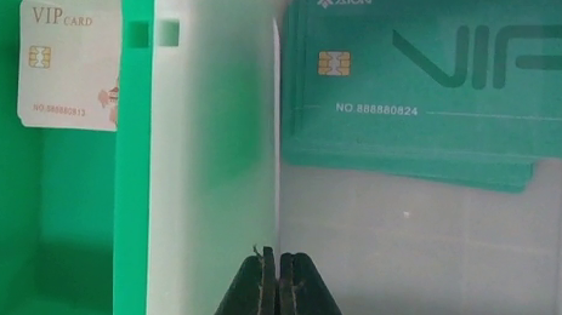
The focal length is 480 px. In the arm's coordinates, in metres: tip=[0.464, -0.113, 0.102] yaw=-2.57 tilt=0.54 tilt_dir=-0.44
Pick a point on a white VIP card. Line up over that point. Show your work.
White VIP card: at (68, 60)
Where the gripper would land: (347, 201)
Gap right in the image ~ -0.109 m
Gap up in the image ~ 0.056 m
Image right, in the arm's axes = (cos(yaw), sin(yaw)) = (cos(-2.57), sin(-2.57)) = (-0.841, -0.541)
Image up, in the arm's axes = (-sin(yaw), cos(yaw)) = (0.541, -0.841)
Move = gap right * image right + gap up * image up = -0.109 * (-0.841, -0.541) + 0.056 * (0.541, -0.841) = (0.122, 0.012) m
New position = tip + move = (0.464, -0.113) + (0.122, 0.012) = (0.586, -0.101) m
Length of the move = sqrt(0.122**2 + 0.012**2) = 0.123 m
Lined up to begin with (within 0.02 m)? 0.123 >= 0.02, so no
